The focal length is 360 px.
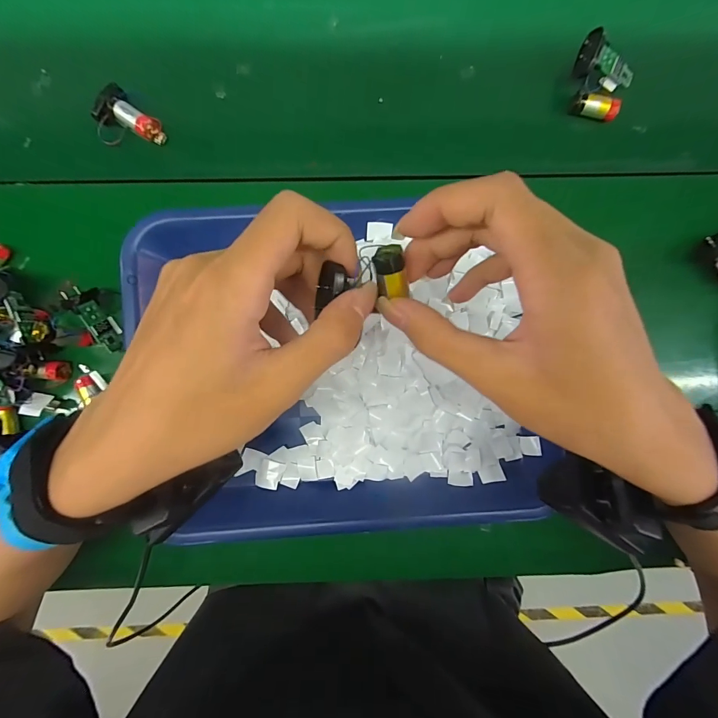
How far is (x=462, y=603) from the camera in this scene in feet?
1.012

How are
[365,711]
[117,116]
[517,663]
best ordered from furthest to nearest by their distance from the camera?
[117,116], [517,663], [365,711]

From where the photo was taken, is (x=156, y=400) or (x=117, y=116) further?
(x=117, y=116)

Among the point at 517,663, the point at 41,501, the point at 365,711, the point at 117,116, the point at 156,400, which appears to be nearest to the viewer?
the point at 156,400

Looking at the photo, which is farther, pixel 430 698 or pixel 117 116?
pixel 117 116

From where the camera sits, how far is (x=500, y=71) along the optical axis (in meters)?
0.309

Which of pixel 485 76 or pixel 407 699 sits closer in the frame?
pixel 407 699

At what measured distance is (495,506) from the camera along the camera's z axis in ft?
0.914

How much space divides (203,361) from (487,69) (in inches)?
14.01

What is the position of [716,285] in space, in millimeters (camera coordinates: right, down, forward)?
(309, -63, 296)

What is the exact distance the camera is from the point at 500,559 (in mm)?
342

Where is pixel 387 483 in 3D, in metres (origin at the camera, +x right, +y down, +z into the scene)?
(0.024, 0.104, 0.298)

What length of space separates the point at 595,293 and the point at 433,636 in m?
0.286

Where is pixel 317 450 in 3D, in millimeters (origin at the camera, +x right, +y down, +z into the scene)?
(-34, 77, 302)

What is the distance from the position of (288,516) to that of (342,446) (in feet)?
0.229

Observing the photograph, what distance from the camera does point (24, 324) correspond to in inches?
11.04

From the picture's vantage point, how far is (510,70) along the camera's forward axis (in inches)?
12.08

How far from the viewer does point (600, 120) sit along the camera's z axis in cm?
30.2

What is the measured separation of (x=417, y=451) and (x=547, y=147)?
298 millimetres

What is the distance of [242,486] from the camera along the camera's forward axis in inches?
11.74

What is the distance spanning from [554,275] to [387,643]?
28.5 centimetres

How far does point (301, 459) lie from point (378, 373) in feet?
0.319

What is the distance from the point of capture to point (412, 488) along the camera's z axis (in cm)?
29.4
